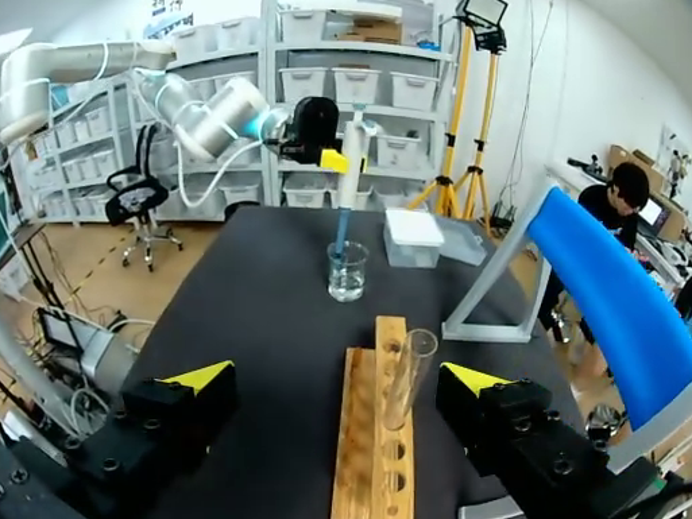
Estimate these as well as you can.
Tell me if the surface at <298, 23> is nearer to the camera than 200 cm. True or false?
True.
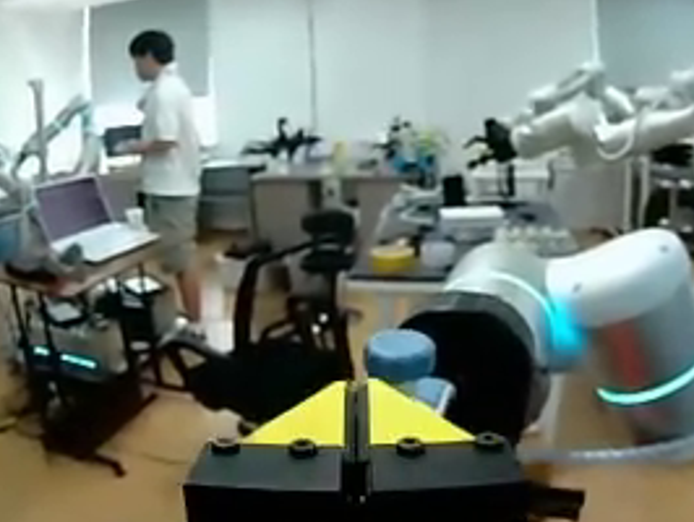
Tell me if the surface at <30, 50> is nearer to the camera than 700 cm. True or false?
True.
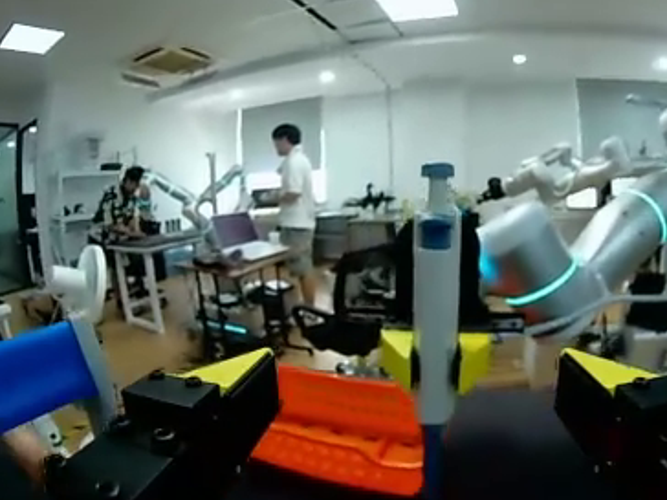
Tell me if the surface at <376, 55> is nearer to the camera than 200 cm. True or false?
False.
